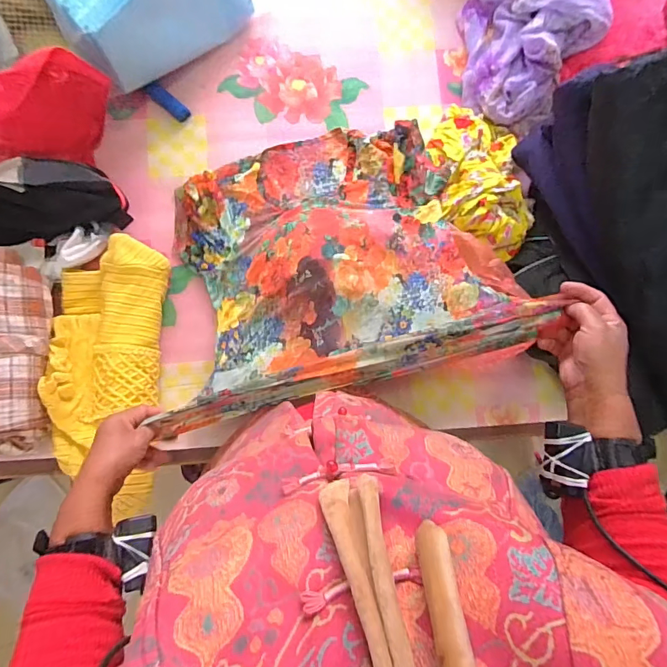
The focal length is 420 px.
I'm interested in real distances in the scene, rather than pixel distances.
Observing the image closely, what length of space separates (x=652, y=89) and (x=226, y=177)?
24.43 inches

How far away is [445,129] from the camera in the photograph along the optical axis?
0.756 meters

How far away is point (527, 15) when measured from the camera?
2.371 feet

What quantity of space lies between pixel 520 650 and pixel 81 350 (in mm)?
704

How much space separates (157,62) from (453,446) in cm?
77.3

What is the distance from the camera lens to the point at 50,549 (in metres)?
0.412

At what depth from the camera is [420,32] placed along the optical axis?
0.804 metres

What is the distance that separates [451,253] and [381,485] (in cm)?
45.3

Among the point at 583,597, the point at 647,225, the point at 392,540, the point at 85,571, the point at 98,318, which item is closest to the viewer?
the point at 583,597

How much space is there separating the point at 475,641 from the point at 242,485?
0.181 metres

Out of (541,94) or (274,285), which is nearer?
(274,285)

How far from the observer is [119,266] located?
681 millimetres

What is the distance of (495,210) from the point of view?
0.688 metres

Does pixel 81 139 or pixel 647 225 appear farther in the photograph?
pixel 81 139

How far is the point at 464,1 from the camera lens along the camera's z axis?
2.607ft

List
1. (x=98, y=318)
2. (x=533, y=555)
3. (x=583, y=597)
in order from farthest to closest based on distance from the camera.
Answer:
(x=98, y=318), (x=533, y=555), (x=583, y=597)

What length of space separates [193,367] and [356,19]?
724 mm

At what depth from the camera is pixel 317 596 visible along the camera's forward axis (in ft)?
0.763

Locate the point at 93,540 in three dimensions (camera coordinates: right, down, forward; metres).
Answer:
(-0.242, 0.209, 0.427)

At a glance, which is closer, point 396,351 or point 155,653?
point 155,653

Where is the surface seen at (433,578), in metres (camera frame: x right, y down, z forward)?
(0.052, 0.126, 0.218)

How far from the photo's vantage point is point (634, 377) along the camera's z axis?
62.3cm

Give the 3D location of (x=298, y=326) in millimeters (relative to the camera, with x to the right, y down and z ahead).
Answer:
(-55, -11, 666)
